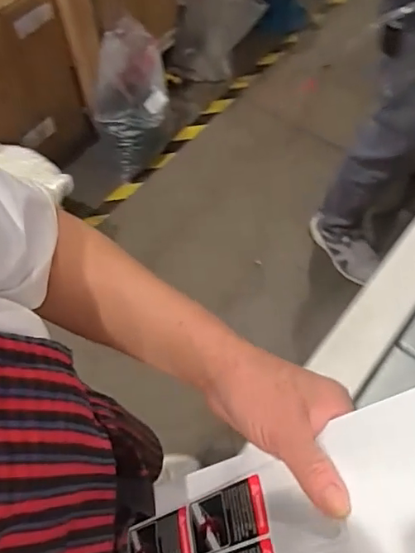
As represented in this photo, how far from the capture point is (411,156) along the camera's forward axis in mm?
1098

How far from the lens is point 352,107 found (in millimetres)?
1734

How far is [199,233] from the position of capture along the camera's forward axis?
1.940 m

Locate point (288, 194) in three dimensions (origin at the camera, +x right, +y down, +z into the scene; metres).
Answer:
(0.302, -0.303, 1.940)

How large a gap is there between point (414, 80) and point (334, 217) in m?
0.509

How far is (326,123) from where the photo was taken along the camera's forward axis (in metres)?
1.813

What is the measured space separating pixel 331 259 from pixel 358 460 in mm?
1302

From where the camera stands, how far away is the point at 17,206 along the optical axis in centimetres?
29.7

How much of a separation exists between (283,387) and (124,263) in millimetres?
131

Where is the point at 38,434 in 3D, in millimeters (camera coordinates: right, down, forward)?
(-75, 70, 236)

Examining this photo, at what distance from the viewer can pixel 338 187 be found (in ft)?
4.271

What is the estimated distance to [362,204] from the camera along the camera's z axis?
1282 millimetres

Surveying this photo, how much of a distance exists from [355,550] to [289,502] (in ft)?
0.156

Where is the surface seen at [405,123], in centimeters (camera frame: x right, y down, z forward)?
(39.5, -30.4, 103.6)

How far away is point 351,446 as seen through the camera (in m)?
0.286

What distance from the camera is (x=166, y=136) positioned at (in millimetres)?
1790

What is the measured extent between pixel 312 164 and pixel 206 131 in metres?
0.424

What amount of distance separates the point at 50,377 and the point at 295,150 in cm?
175.8
